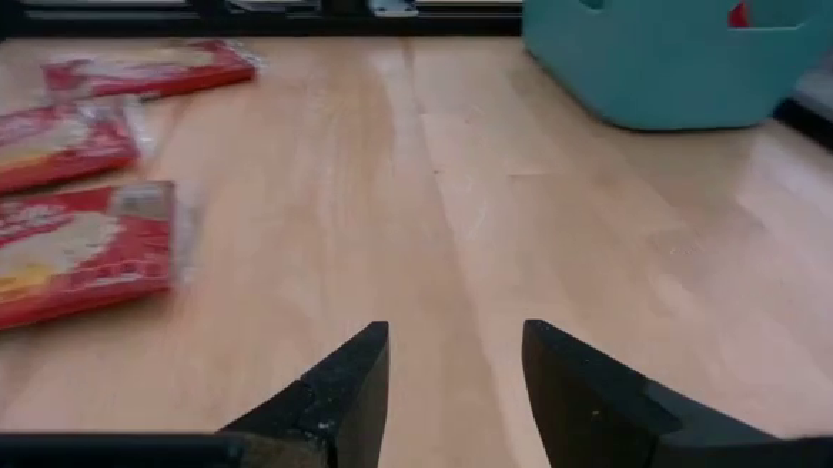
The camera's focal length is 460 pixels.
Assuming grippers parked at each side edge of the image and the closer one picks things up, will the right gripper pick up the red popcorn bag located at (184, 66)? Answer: no
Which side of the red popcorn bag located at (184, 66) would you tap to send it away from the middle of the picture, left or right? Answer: right
